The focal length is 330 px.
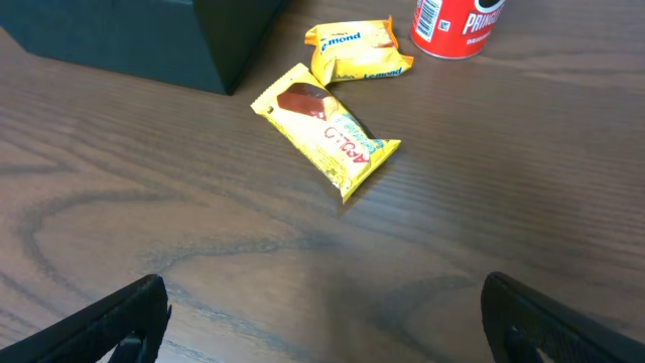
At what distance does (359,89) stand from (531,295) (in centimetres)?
21.0

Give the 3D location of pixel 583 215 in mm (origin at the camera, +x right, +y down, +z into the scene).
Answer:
(164, 22, 201)

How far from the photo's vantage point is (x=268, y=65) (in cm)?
27.7

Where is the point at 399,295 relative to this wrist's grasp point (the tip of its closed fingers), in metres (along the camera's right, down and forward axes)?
(0.045, 0.030, 0.086)

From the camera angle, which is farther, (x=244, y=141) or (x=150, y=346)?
(x=244, y=141)

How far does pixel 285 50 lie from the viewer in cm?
28.5

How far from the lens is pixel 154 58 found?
0.804 feet

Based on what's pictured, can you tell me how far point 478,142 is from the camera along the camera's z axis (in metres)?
0.231

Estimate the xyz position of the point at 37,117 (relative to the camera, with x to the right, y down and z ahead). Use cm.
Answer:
(-22.2, -4.9, 25.5)

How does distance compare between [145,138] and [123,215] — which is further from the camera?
[145,138]

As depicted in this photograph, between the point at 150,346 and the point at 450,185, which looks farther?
the point at 450,185

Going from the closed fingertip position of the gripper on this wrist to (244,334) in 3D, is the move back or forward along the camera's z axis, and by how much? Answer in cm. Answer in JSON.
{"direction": "forward", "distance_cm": 7.9}

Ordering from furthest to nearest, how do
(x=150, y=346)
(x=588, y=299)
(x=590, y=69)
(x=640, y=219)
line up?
(x=590, y=69) → (x=640, y=219) → (x=588, y=299) → (x=150, y=346)

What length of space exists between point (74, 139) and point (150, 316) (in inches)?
8.68

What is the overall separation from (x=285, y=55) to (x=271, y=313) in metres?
0.208

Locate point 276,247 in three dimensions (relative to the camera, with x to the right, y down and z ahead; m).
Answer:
(-0.026, 0.041, 0.198)

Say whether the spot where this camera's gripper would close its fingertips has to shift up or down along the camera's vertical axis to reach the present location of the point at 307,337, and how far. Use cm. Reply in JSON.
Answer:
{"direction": "down", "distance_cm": 4.8}

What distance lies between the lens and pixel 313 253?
0.640 ft

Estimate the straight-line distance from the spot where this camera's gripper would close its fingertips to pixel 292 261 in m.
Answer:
0.100

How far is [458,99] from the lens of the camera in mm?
252

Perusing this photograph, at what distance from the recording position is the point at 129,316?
77 mm

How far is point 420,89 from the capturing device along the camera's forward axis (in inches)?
10.16

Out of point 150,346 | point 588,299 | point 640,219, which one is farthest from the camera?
point 640,219

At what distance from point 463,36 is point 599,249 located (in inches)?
6.85

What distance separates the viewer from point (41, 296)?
18.7cm

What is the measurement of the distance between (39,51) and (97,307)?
1.041 feet
